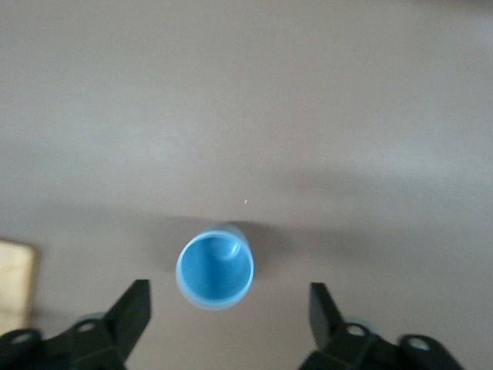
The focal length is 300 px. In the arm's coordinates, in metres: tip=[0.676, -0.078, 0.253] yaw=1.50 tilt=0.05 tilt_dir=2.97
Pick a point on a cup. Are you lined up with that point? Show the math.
Cup: pixel (214, 270)
Where the gripper would land: (241, 226)
Gap right in the picture ≈ -0.036 m
Gap up in the picture ≈ -0.054 m
Picture right, in the arm's axes = (cos(yaw), sin(yaw)) = (cos(1.50), sin(1.50)) = (0.071, 0.997)
Picture up, in the arm's axes = (-sin(yaw), cos(yaw)) = (-0.997, 0.071)
Move = gap right · picture right + gap up · picture up = -0.036 · (0.071, 0.997) + (-0.054) · (-0.997, 0.071) = (0.051, -0.040) m
New position = tip + move = (0.676, -0.078) + (0.051, -0.040) = (0.727, -0.118) m
Distance to move = √(0.051² + (-0.040)²) = 0.065 m
Lined up (within 0.02 m)? 0.065 ≥ 0.02, so no
